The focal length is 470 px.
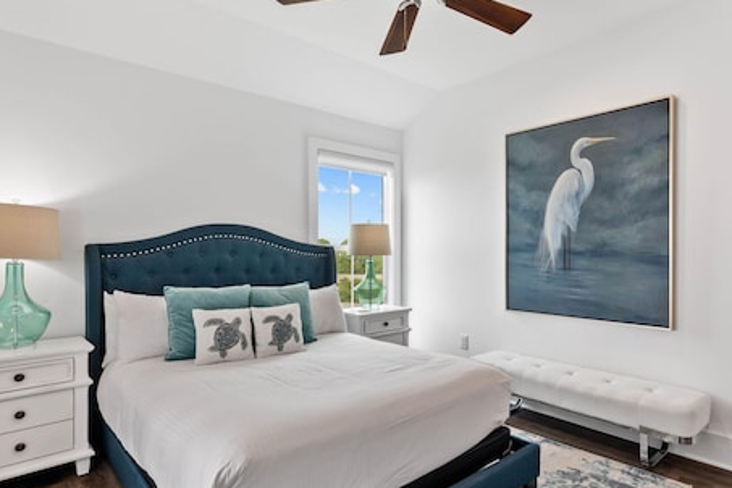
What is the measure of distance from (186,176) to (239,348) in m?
1.46

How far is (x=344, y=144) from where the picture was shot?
173 inches

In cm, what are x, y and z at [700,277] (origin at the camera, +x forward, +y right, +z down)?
(254, 199, 20)

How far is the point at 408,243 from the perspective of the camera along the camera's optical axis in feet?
15.7

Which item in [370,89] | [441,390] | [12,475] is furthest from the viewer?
[370,89]

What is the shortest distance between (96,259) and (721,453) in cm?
393

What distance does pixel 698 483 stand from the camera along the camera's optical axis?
228cm

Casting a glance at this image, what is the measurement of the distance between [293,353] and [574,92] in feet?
8.67

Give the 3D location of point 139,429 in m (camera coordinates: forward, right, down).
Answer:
(2.11, -0.94, 0.79)

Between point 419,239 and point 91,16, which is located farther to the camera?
point 419,239

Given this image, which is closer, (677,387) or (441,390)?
(441,390)

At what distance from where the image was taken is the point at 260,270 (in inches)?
150

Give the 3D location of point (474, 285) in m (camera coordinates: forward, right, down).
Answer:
(4.04, 0.97, 0.37)

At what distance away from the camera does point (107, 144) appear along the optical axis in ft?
10.9

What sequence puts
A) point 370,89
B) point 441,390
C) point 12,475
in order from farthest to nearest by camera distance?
point 370,89
point 12,475
point 441,390

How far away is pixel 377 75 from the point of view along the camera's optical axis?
402cm

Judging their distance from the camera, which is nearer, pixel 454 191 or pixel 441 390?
pixel 441 390

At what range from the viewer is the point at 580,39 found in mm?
3159

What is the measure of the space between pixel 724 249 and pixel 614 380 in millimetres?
1018

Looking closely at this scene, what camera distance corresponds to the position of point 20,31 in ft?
9.98

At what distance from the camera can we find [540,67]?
3.48 metres

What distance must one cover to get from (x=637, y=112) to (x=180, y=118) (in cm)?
315

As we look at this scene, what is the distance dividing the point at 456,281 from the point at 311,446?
2.80m
